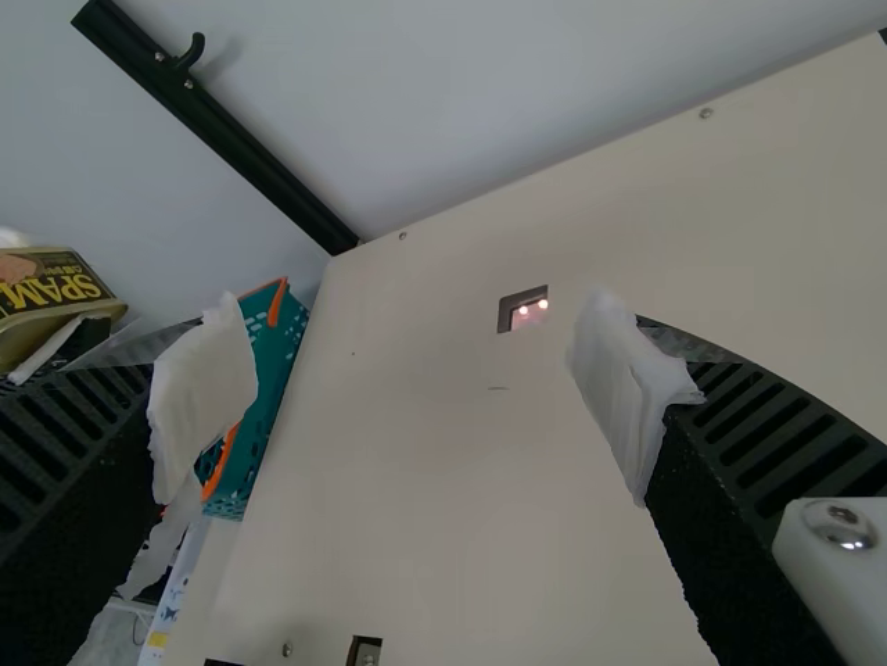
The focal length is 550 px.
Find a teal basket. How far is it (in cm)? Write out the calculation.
Location: (275, 318)
Edge pixels: (218, 516), (282, 279)
Size in pixels = √((282 − 218)² + (516 − 279)²) = 245 px
True size ≈ 36.9 cm
Depth = focal length × true size / size in pixels = 550 × 36.9 / 245 = 82.8 cm
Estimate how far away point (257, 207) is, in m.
0.911
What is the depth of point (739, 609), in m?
0.070
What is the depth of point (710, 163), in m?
0.560
